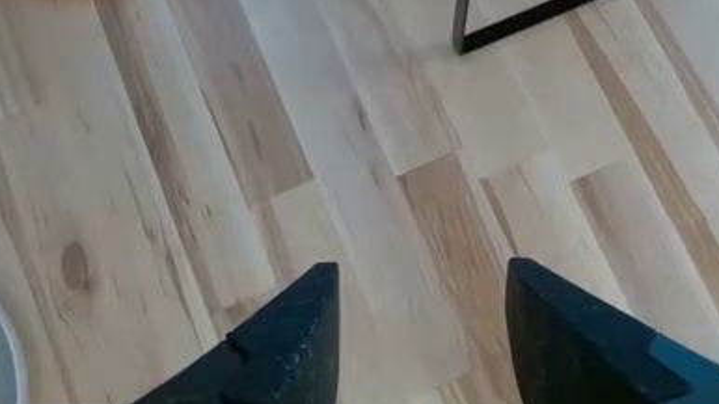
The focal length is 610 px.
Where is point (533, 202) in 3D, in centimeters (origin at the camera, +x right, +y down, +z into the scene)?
(10.1, 0.0, 35.1)

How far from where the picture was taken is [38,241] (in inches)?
14.58

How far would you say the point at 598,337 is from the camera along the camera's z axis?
0.246 ft

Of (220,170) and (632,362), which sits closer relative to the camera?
(632,362)

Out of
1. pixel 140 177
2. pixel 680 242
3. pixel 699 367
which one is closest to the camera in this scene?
pixel 699 367

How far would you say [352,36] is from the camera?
1.227 feet

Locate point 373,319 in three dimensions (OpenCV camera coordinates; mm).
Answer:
(8, 67, 349)

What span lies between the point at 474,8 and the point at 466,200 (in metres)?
0.120

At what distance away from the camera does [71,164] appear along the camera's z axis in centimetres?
37.6

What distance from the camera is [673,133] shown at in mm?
350

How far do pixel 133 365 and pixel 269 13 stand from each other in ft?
0.748

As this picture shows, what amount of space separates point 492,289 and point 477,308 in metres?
0.014

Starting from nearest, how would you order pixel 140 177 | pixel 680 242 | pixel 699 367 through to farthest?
pixel 699 367 → pixel 680 242 → pixel 140 177

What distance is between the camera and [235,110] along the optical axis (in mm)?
373

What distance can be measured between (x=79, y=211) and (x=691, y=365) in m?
0.368

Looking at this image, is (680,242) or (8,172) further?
(8,172)

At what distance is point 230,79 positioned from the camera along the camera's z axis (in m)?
0.376

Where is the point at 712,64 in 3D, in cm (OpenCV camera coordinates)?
(21.1, -8.2, 35.4)

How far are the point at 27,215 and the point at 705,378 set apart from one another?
0.392 meters

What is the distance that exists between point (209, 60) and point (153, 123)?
52 mm

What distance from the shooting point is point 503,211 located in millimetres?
352

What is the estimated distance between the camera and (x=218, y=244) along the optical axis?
36.2 cm
